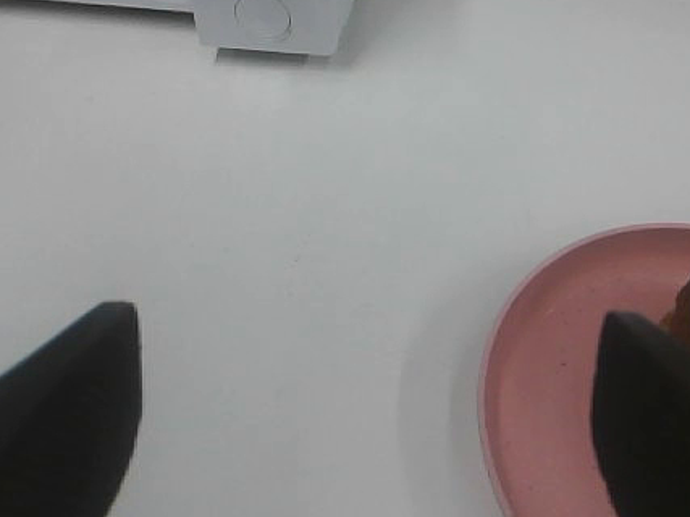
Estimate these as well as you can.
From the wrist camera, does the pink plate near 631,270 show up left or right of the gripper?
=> The pink plate near 631,270? right.
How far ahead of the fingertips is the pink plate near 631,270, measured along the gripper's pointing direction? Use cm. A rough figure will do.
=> About 26 cm along the axis.
